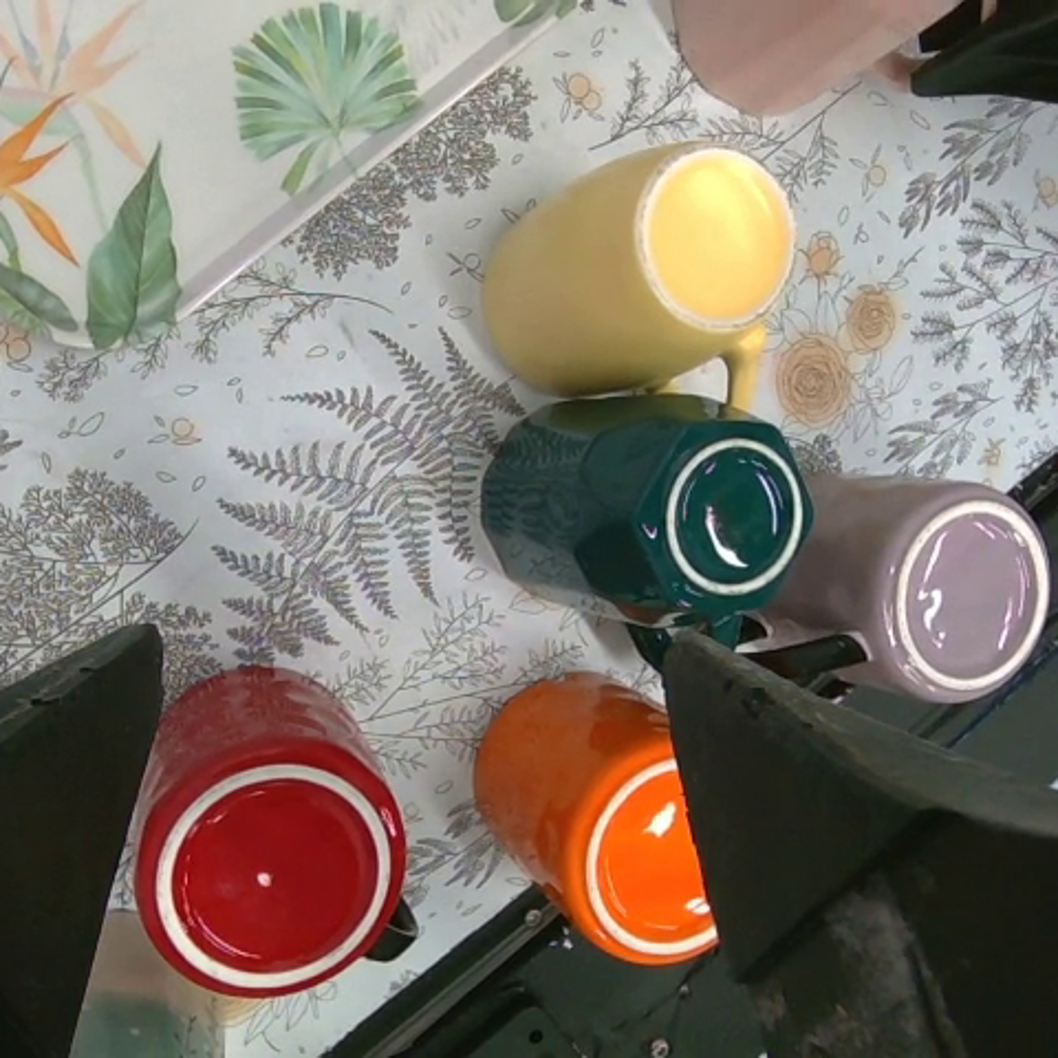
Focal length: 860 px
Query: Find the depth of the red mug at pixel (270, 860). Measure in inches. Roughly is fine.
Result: 10
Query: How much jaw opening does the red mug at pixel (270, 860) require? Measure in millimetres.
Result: 77
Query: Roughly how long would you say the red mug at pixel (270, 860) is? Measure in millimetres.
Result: 111
